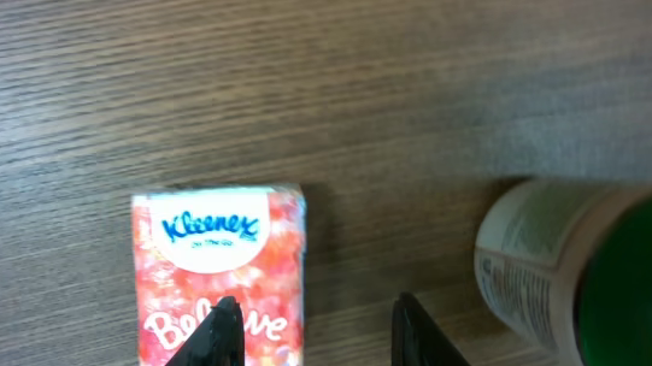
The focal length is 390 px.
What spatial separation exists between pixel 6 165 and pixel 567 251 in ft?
0.625

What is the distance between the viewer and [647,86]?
17.0 centimetres

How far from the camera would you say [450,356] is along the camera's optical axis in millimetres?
63

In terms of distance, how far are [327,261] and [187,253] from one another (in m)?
0.056

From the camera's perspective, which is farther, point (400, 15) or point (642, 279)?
point (400, 15)

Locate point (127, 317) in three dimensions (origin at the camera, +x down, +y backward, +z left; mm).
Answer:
(52, -150, 76)

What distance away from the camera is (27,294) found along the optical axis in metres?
0.146

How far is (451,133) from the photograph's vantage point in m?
0.160

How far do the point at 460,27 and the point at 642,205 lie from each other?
9.5cm

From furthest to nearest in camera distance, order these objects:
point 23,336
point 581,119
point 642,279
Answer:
point 581,119
point 23,336
point 642,279

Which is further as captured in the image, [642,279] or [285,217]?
[285,217]

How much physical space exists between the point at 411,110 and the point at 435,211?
4.3cm

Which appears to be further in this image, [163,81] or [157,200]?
[163,81]

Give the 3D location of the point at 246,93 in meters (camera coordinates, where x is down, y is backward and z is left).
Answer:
(-0.035, -0.150, 0.031)

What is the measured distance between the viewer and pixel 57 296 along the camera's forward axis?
14.7 centimetres

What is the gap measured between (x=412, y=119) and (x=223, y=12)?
0.084 meters

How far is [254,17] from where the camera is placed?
0.489ft

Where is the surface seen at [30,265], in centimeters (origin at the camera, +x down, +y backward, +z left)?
(3.1, -14.5, 11.0)

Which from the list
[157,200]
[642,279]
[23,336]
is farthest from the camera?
[23,336]

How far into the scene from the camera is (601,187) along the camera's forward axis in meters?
0.122

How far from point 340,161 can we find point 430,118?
0.041 meters

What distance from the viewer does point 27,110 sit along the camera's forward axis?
142 mm

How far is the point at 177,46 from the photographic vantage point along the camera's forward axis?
146 millimetres
